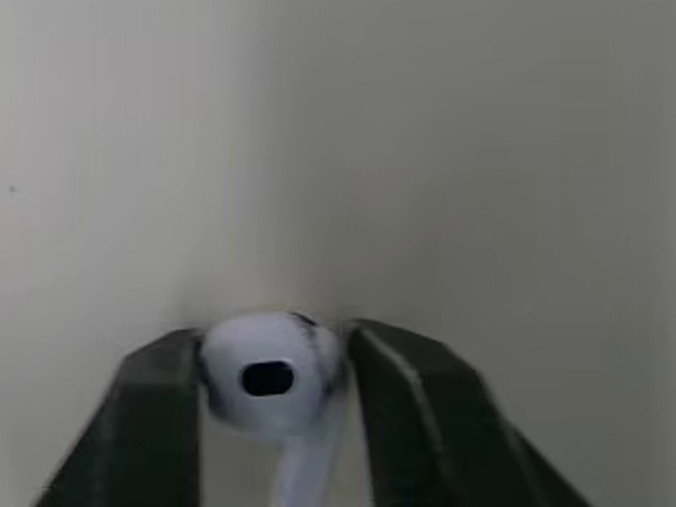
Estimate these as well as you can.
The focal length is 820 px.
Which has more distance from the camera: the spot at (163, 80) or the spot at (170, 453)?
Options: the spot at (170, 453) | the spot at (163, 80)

the spot at (163, 80)

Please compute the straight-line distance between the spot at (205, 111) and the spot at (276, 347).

3cm

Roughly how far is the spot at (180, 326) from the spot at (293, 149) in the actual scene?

3cm

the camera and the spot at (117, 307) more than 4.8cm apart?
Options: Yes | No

Yes

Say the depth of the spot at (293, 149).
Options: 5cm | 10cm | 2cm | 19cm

10cm

